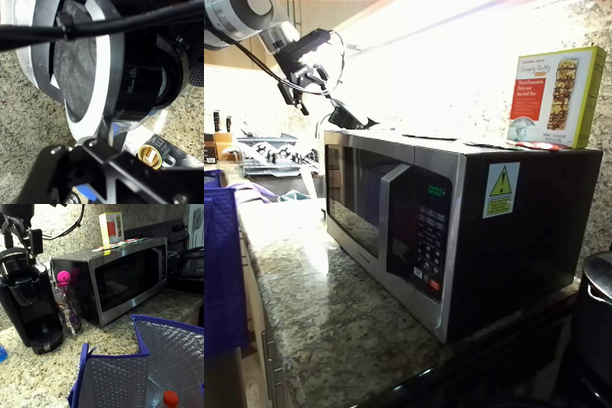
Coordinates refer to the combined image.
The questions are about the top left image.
Input: How far into the scene is pixel [174, 128], counting from the camera? Give it in cm.
Output: approx. 54.2cm
Input: How far into the scene is pixel [180, 195], counting from the camera? Give it in cm.
Output: approx. 6.8cm
Input: What's the z-distance of pixel [107, 40] from the camera? Give it in cm.
Output: approx. 17.8cm
Input: So how far away from us is pixel [112, 104] in this picture? Give it in cm.
Output: approx. 19.4cm
Input: Where along the depth axis is pixel [21, 193], counting from the camera? Give it in cm.
Output: approx. 8.6cm
Input: Figure out whether pixel [138, 132] or pixel [2, 16] is nearer the camera.
Output: pixel [2, 16]
Input: Let me check the distance from pixel [2, 16] to pixel [138, 132]. Give it in cm.
Output: approx. 58.0cm
Input: Judging from the image, how far is pixel [180, 195] from pixel [112, 104]? Give it in cm.
Output: approx. 13.0cm
